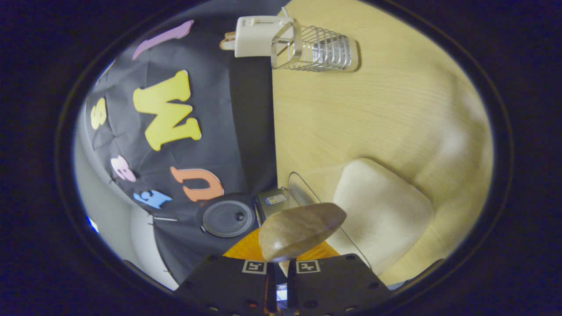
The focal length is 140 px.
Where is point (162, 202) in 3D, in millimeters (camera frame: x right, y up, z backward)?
(-800, -250, -726)

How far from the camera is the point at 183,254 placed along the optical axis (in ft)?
2.319

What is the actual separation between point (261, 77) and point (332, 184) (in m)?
0.529

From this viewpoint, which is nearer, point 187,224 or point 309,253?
point 309,253

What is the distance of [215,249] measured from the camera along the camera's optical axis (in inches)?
30.99

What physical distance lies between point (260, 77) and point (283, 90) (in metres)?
0.148

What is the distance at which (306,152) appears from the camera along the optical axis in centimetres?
42.9

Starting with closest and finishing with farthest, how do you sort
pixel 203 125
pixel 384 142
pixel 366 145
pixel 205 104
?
pixel 384 142 → pixel 366 145 → pixel 205 104 → pixel 203 125

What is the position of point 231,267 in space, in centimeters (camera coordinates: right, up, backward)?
(-2.7, -6.3, -6.1)

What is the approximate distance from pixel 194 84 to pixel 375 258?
74.8cm

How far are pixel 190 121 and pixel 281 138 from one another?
40.3cm

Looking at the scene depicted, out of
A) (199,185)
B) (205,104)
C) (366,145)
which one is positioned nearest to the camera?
(366,145)

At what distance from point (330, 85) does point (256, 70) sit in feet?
1.245

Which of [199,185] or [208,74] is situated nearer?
[208,74]

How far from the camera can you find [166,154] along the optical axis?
545 mm

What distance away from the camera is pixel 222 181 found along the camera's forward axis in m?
0.757

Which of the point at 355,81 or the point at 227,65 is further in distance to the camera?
the point at 227,65

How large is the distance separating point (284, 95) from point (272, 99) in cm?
13.7

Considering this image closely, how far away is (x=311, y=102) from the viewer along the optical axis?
327 mm

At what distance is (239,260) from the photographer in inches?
2.73

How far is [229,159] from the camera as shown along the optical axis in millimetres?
678

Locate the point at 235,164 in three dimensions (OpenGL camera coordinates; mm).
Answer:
(-215, 39, -710)

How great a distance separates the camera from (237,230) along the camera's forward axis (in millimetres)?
542
